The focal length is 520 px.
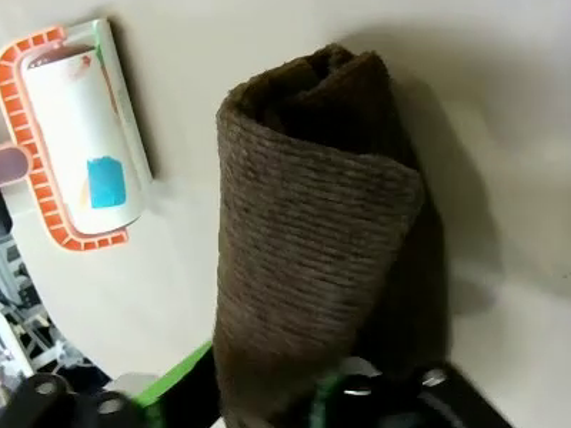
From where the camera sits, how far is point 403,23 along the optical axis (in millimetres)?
164

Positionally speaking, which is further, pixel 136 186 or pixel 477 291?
pixel 136 186

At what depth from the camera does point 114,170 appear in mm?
284

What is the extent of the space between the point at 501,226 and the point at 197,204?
0.180 metres

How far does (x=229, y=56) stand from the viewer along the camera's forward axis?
0.747 feet

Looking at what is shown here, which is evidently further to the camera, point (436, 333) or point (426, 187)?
point (436, 333)

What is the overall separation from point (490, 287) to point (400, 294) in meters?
0.035

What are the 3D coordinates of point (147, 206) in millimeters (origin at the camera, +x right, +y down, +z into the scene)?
(-93, -5, 345)

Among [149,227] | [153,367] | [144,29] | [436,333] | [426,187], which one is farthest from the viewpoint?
[153,367]

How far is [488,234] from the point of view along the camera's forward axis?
0.178m

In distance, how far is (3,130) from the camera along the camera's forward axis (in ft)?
0.919

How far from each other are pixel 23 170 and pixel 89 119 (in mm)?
56

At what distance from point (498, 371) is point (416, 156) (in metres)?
0.099

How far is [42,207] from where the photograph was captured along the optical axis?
28.9 cm

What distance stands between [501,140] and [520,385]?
0.348 feet

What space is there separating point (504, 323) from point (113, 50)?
0.248 metres

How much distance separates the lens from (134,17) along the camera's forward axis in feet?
0.862

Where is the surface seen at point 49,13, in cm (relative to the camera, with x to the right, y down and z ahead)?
(-16.8, -14.4, 32.8)

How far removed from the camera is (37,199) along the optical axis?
0.287 metres

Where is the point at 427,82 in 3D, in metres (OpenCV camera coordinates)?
(0.049, -0.044, 0.168)

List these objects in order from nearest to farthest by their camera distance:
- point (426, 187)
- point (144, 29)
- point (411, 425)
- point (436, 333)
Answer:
point (411, 425) < point (426, 187) < point (436, 333) < point (144, 29)

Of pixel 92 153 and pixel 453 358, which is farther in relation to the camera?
pixel 92 153

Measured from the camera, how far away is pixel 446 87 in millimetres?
165
